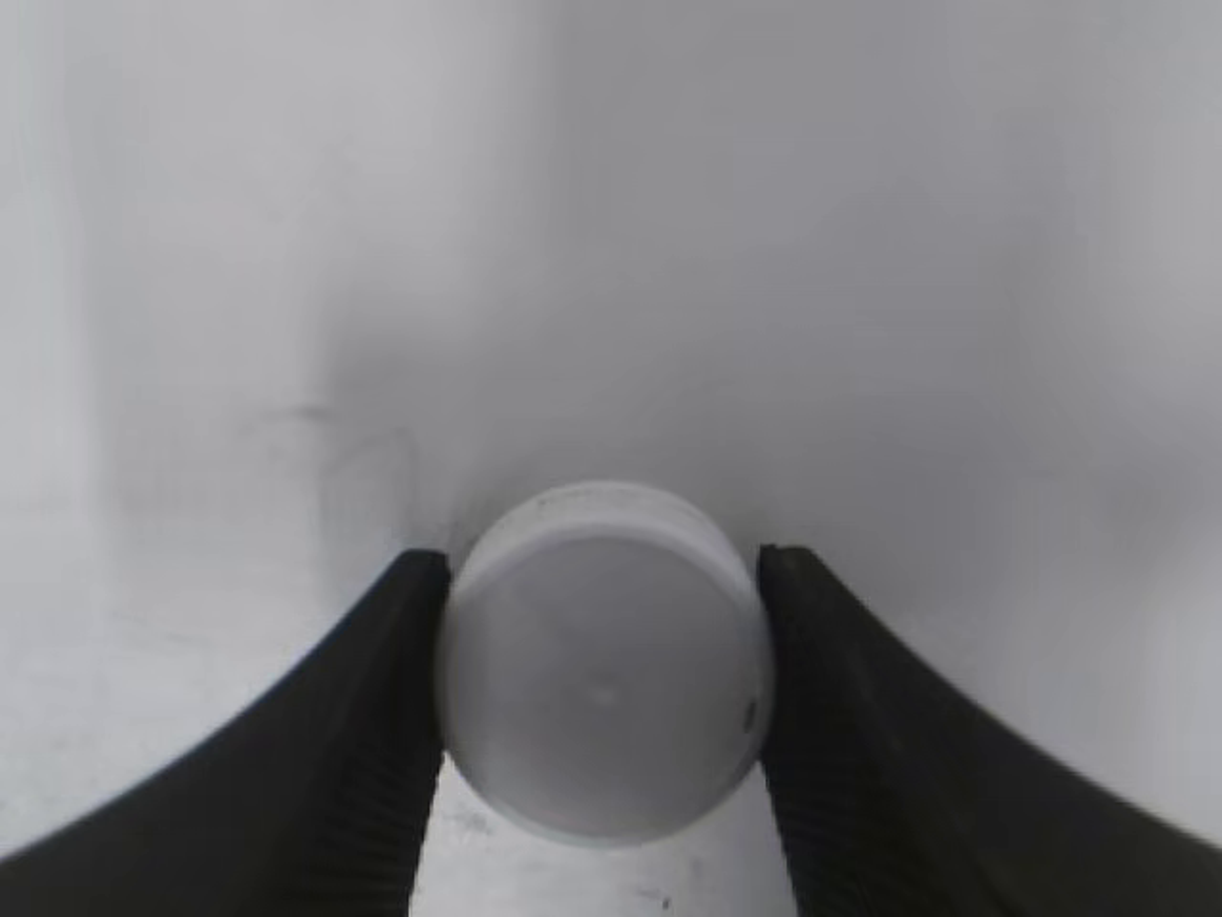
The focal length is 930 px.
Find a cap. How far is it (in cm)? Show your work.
Pixel: (602, 663)
Edge pixels: (438, 664), (772, 664)
Size in the image = 772 − 438 = 334 px
Real size ≈ 3.7 cm
Distance from the camera = focal length × real size ÷ size in the image = 930 × 3.7 ÷ 334 = 10.3 cm
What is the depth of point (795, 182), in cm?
11.1
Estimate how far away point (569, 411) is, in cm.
11.9
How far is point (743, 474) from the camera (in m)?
0.121
